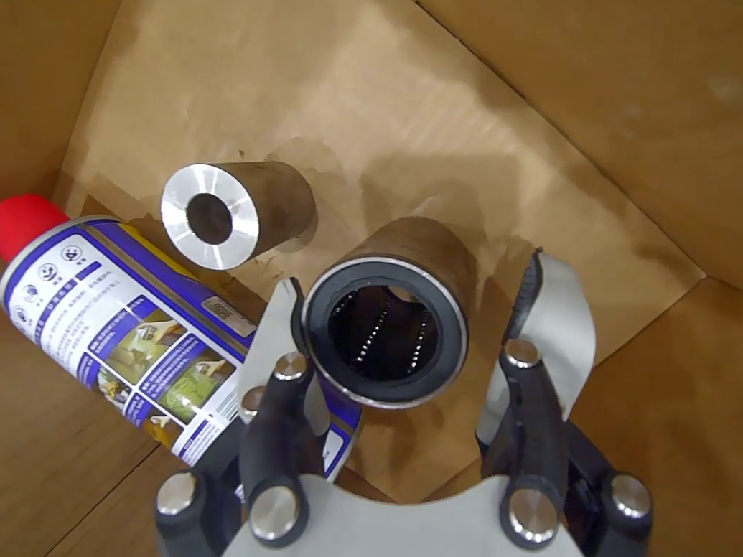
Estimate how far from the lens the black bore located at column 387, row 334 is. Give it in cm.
12.3
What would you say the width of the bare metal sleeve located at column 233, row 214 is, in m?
0.037
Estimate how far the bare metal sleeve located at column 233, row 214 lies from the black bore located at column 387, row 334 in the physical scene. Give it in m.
0.068
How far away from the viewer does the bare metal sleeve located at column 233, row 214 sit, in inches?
4.6
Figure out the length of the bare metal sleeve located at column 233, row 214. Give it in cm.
6.1
